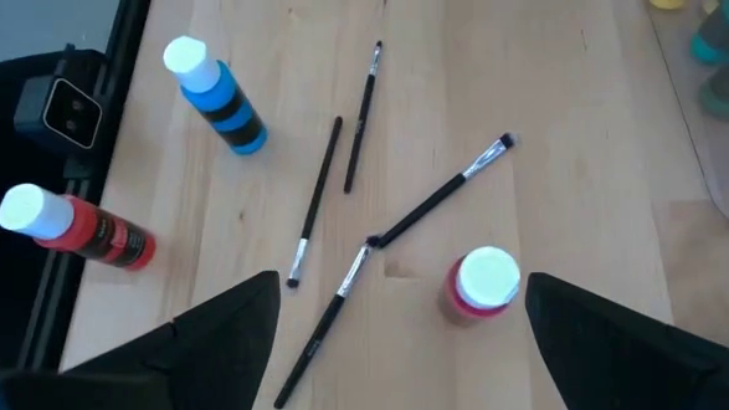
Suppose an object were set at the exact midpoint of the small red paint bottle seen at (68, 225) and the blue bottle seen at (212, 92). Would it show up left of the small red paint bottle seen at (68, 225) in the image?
No.
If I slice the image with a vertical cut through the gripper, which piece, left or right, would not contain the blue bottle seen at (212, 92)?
Right.
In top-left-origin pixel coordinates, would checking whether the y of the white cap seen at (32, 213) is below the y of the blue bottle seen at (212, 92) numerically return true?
No.
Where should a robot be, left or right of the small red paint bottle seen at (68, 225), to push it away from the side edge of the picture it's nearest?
Left.
